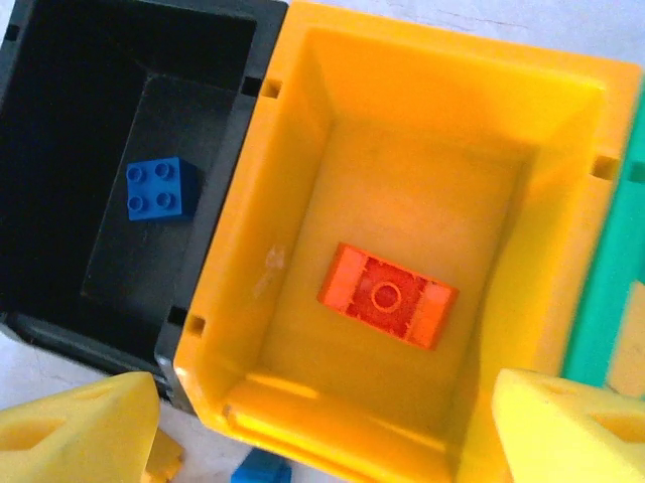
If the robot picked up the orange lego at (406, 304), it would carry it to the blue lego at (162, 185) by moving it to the left in the frame.
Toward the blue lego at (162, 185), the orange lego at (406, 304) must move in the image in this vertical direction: up.
